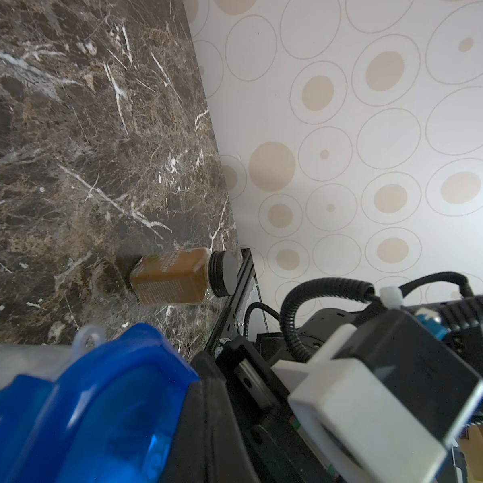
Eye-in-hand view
Question: Is the brown jar less than 11 cm away from the gripper tips or not? True or false?
Answer: false

Question: Robot, is the dark lid under 30 cm from your finger tips? True or false?
Answer: true

